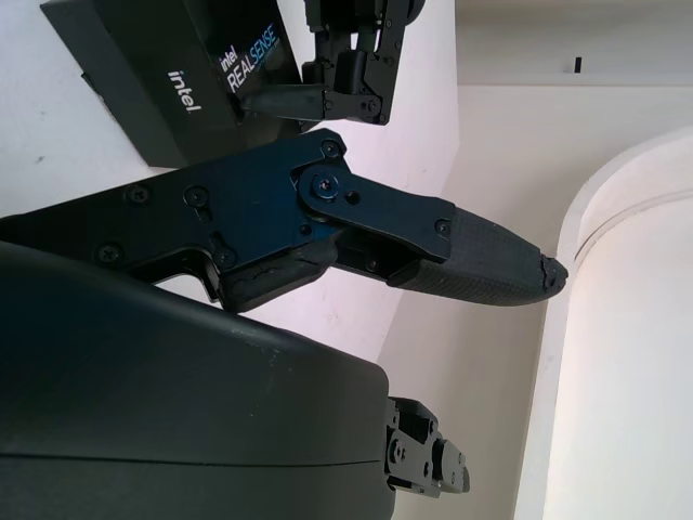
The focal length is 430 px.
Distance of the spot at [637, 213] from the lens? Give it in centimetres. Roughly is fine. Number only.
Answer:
100
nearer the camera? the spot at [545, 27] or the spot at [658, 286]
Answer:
spot at [658, 286]
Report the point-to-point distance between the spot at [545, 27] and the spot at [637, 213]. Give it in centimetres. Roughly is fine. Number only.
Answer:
90
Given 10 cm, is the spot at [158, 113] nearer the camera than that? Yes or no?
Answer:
no
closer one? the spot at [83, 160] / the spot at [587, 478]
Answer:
spot at [83, 160]
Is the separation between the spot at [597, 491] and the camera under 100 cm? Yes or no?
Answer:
yes
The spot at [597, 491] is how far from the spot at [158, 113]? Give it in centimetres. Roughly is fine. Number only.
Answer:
82
